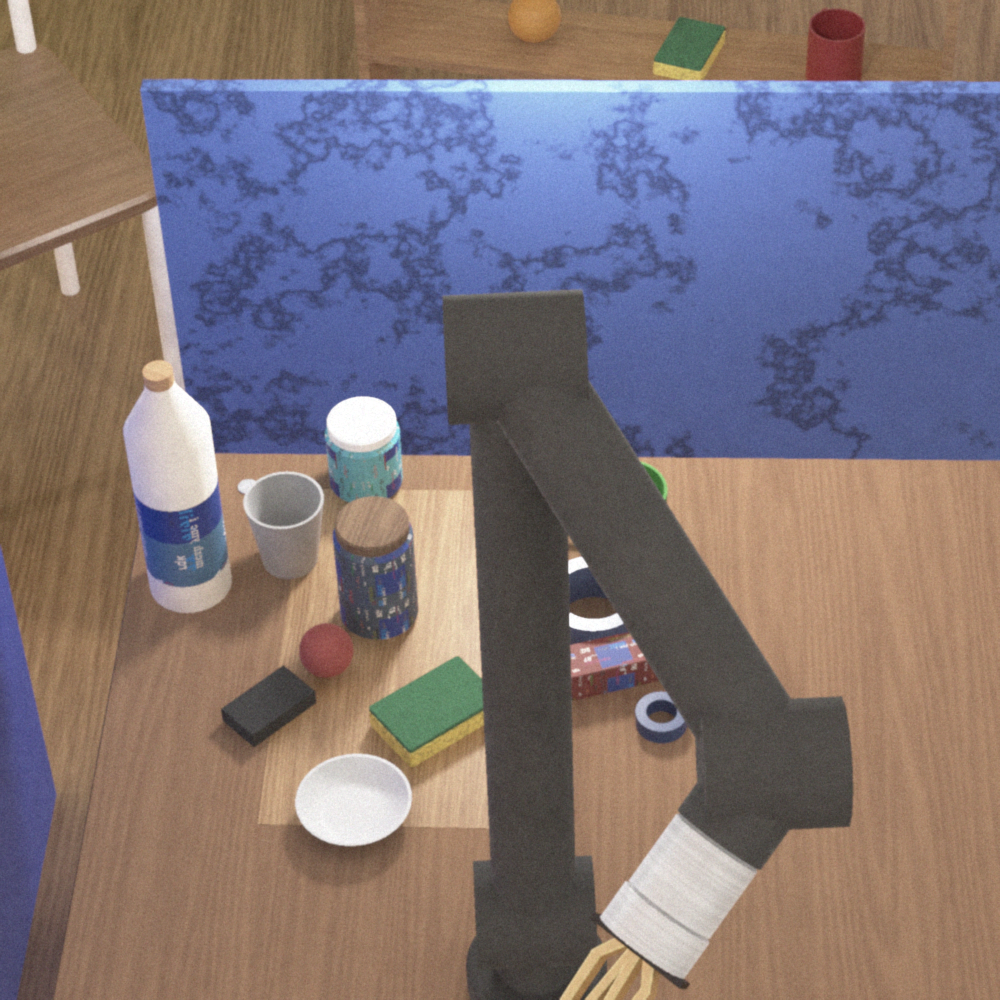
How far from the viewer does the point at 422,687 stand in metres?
2.841

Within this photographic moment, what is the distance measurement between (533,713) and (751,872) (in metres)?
0.316

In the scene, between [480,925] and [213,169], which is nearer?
[480,925]

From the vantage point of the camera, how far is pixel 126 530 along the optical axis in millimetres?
3941

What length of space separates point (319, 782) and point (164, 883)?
0.186 m

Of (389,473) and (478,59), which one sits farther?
(478,59)

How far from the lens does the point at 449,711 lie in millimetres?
2817

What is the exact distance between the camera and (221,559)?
2.941 meters

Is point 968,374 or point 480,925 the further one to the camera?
point 968,374

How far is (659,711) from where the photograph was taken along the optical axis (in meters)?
2.848

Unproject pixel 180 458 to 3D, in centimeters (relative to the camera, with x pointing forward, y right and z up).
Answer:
(280.3, -32.3, 4.2)

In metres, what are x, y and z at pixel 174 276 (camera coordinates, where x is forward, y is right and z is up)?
(3.287, -0.386, 0.265)

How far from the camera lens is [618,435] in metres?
2.128

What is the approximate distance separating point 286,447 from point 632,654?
78.1 centimetres

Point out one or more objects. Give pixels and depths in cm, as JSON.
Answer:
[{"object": "jar", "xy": [363, 449], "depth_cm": 300.5}]

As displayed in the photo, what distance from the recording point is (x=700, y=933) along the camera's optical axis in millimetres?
2081

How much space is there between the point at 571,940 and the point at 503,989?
0.375ft

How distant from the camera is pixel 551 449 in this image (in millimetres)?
2114
